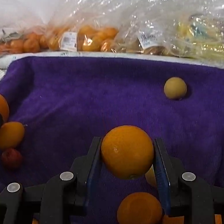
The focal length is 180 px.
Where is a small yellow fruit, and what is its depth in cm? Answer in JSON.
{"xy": [175, 88], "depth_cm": 20.7}
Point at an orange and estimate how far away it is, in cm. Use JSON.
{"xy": [127, 151], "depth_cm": 9.8}
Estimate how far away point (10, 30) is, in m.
0.35
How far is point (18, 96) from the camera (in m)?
0.24
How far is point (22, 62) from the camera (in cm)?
26.4
